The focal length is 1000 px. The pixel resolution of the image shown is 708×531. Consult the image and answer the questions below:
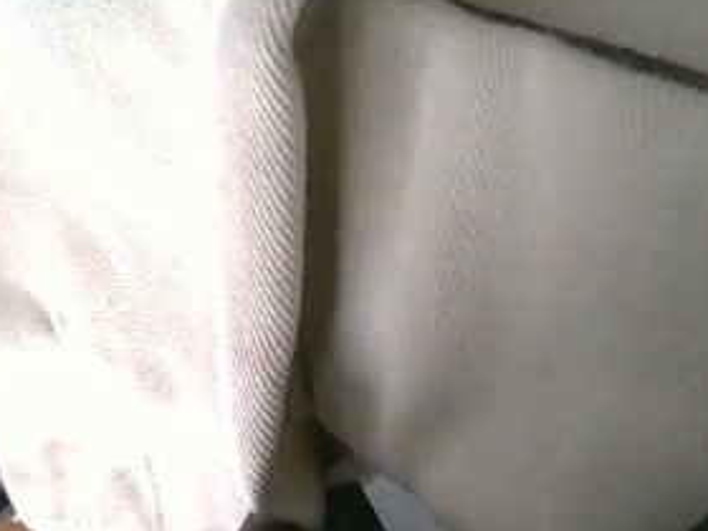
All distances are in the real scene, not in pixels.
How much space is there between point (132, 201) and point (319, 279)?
40 mm

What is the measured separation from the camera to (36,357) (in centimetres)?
17.1

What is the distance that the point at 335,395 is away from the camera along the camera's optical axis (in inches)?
4.51

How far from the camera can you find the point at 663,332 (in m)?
0.077

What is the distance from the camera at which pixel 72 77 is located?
13.5 centimetres

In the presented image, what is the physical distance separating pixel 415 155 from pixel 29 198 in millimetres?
80

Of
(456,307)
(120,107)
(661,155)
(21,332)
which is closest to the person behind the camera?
(661,155)

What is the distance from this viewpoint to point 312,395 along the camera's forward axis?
0.119m

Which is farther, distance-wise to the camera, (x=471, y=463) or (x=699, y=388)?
(x=471, y=463)

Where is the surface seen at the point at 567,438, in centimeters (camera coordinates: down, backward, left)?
(1.6, -8.9, -1.9)

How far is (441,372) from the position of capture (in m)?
0.100

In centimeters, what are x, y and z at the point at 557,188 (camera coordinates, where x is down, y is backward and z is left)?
(-0.6, -8.2, -1.7)

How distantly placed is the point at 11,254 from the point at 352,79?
0.277 feet

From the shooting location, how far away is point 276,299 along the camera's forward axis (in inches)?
4.28

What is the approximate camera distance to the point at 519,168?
85mm

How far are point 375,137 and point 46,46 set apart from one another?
0.059 meters

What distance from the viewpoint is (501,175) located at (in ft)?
0.285

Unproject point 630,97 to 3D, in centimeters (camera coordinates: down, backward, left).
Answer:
(-1.2, -7.5, -2.0)

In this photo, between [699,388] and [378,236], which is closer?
[699,388]

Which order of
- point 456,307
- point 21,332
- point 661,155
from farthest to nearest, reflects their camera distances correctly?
point 21,332 > point 456,307 > point 661,155

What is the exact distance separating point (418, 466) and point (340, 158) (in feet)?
0.112
